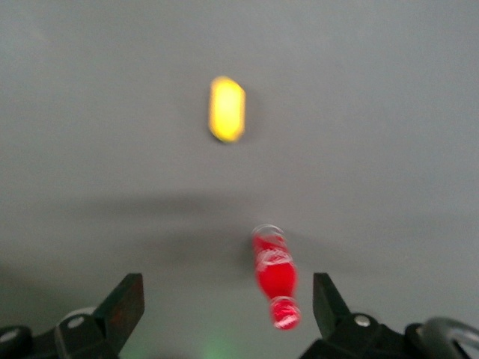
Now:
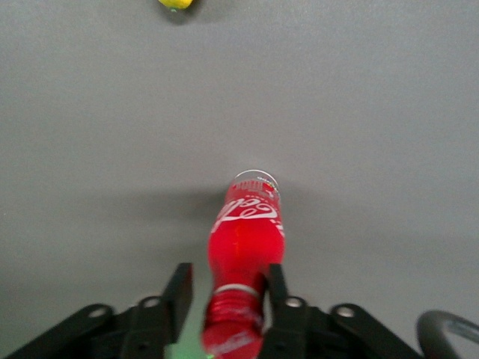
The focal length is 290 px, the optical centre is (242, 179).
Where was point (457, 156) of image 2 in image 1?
[384, 213]
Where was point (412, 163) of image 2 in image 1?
[358, 218]
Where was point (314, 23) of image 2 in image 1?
[298, 142]
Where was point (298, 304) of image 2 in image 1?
on the gripper
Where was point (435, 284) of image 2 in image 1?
[377, 290]
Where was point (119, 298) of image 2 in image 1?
[171, 312]
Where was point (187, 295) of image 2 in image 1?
on the gripper
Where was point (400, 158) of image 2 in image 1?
[351, 216]
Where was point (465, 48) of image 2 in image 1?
[382, 154]
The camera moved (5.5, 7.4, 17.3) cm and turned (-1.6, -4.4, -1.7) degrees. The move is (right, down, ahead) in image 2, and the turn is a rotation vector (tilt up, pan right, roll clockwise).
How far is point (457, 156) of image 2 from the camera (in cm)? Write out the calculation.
In image 1: (384, 213)
Lens distortion: small
With the camera's turn undone = (384, 213) rotated by (1.6, 4.4, 1.7) degrees = (411, 211)
Disparity in y = 211 - 156 = 55 px
Pixels from centre = 211 - 179 = 32 px
Depth = (focal length * move down - pixels from centre * move ahead) / disparity = (290 * 7.4 - 32 * 17.3) / 55 = (2146 - 553.6) / 55 = 1592.4 / 55 = 29.0 cm
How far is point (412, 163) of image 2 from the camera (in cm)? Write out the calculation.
In image 1: (358, 218)
Lens distortion: small
With the camera's turn undone = (358, 218) rotated by (1.6, 4.4, 1.7) degrees = (383, 215)
Disparity in y = 215 - 163 = 52 px
Pixels from centre = 215 - 179 = 36 px
Depth = (focal length * move down - pixels from centre * move ahead) / disparity = (290 * 7.4 - 36 * 17.3) / 52 = (2146 - 622.8) / 52 = 1523.2 / 52 = 29.3 cm
